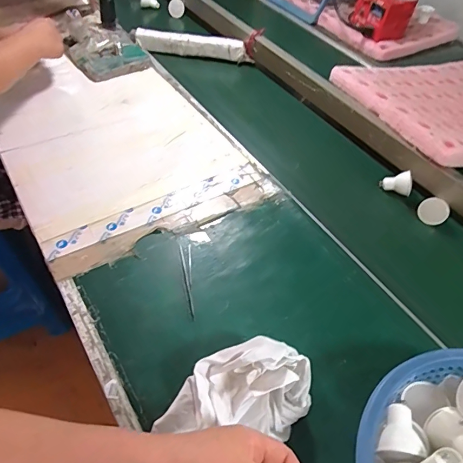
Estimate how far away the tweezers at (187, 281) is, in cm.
60.2
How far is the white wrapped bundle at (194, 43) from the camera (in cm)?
106.9
